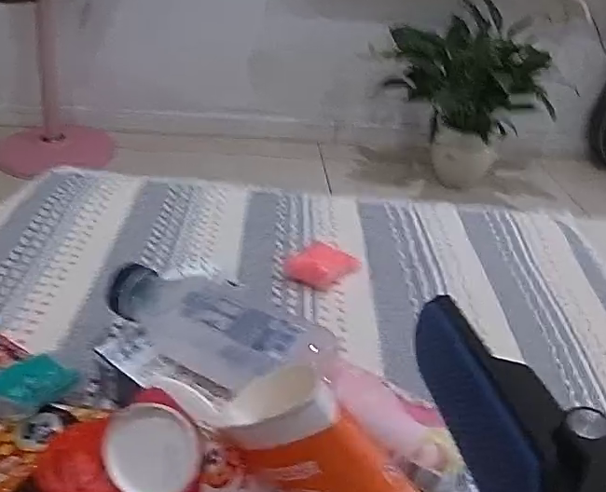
Q1. what is distance of the surface at (209, 19) to the camera
(A) 0.38 meters (B) 1.63 meters (C) 0.62 meters (D) 1.01 meters
A1. (B)

Q2. Is the surface at (482, 385) in excess of 0.05 meters from the lens?
(A) No (B) Yes
A2. (B)

Q3. How far from the camera would you say the surface at (206, 90) is?
(A) 3.04 meters (B) 1.75 meters
A3. (B)

